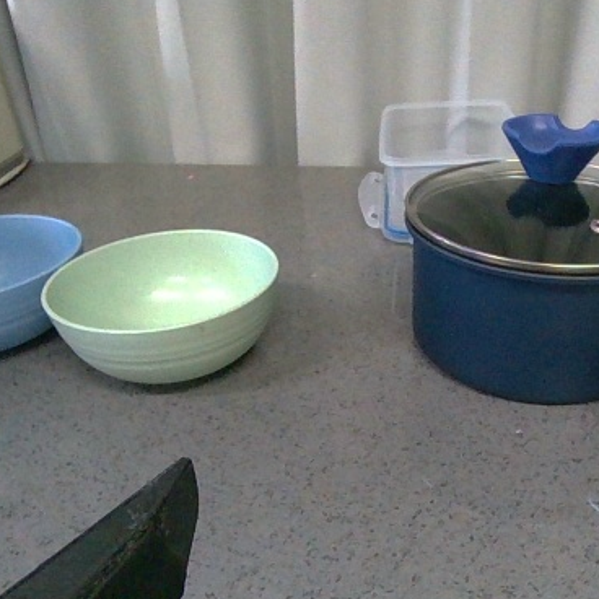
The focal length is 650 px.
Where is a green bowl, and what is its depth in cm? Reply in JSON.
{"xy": [163, 306], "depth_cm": 44.1}
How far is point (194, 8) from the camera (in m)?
0.671
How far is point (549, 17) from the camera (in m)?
0.688
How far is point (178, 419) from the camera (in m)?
0.359
